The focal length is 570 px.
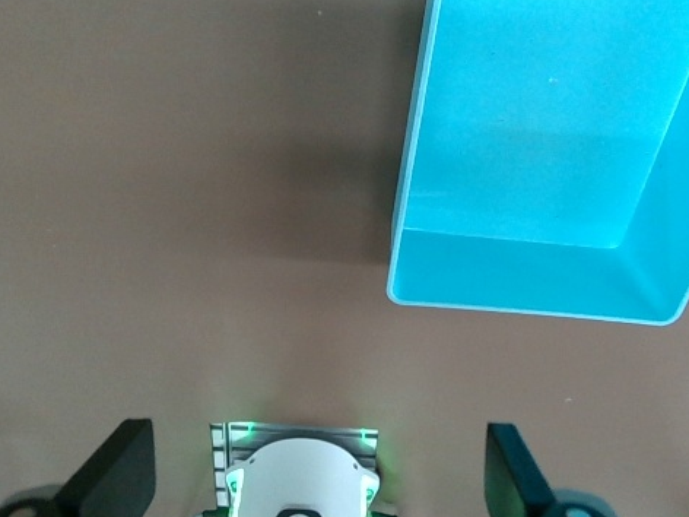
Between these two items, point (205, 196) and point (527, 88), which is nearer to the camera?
point (527, 88)

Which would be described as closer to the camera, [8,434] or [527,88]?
[527,88]

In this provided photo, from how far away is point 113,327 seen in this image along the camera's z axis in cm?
59.4

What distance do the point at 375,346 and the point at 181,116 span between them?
11.94 inches

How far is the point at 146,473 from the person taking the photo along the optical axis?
15.2cm

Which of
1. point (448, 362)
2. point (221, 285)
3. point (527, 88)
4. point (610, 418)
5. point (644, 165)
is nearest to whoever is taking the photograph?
point (527, 88)

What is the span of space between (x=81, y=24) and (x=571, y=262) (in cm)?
45.3

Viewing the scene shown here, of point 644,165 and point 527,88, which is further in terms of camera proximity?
point 644,165

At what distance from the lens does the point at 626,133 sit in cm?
46.6

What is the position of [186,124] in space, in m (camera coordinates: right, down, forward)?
(-0.132, -0.111, 0.469)

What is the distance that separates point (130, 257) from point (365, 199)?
23.2cm

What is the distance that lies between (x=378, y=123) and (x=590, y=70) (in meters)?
0.175

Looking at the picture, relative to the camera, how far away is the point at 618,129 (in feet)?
1.523

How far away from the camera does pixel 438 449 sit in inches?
27.42

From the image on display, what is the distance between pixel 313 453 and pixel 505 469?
56.1 cm

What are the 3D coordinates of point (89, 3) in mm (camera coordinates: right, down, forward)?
(-191, -191, 417)

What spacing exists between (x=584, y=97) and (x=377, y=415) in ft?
1.352

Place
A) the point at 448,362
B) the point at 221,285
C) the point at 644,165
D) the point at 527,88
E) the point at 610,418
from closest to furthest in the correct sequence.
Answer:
the point at 527,88
the point at 644,165
the point at 221,285
the point at 448,362
the point at 610,418

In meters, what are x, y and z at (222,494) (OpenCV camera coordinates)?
(-0.158, 0.306, 0.752)

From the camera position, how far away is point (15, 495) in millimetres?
757

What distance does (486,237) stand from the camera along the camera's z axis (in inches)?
20.72

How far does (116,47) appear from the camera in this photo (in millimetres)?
435

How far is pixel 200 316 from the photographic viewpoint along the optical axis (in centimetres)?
58.4
